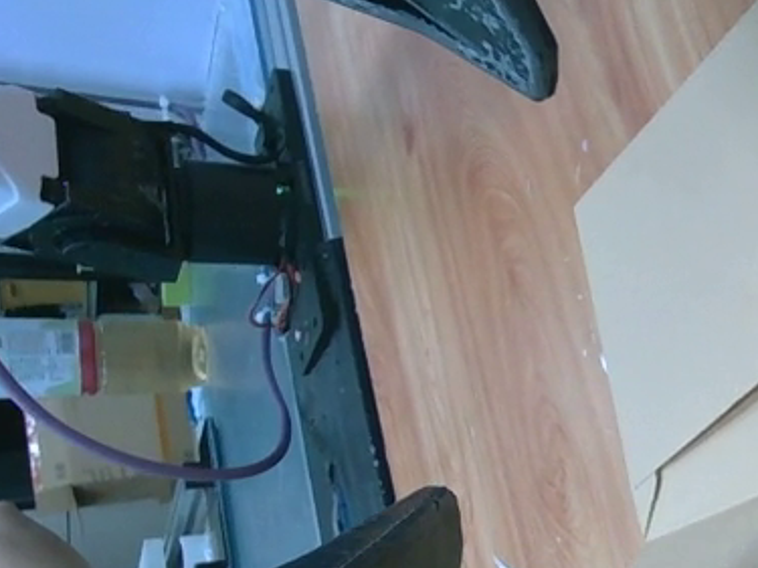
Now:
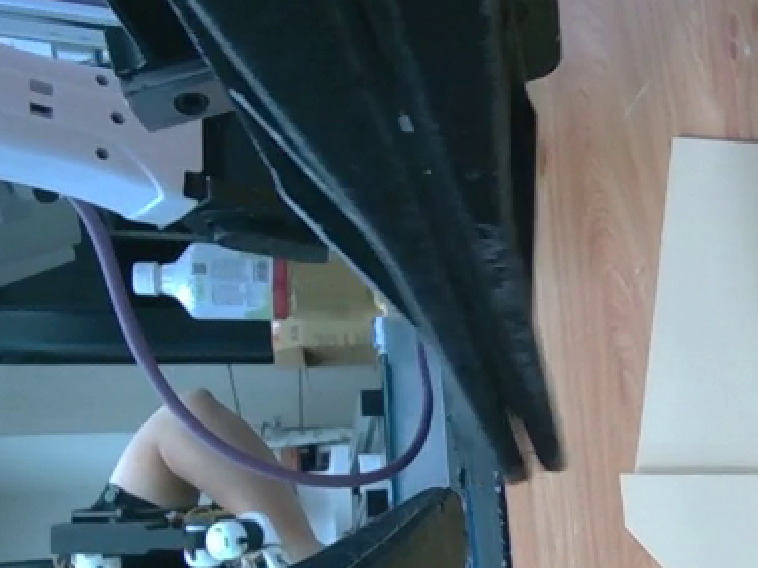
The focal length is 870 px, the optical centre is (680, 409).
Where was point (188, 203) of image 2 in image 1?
[43, 207]
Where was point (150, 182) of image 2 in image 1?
[6, 183]
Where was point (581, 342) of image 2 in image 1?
[465, 268]
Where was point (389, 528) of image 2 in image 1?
on the gripper
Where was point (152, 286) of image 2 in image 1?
out of view
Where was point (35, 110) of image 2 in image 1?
out of view
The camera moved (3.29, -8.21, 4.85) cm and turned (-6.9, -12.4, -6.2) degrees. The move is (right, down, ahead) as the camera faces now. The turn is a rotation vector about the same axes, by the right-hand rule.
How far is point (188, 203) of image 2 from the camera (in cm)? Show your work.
Match in image 1: (43, 207)
Lens distortion: too large to triangulate
Depth ≈ 41.7 cm
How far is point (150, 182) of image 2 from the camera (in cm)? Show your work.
Match in image 1: (6, 183)
Lens distortion: too large to triangulate
Depth ≈ 40.2 cm
